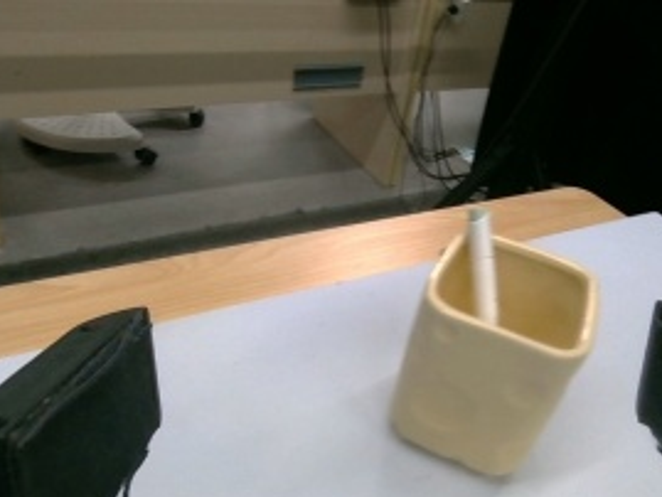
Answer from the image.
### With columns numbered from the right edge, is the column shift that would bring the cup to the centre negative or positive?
Positive

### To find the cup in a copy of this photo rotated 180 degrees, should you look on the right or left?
Left

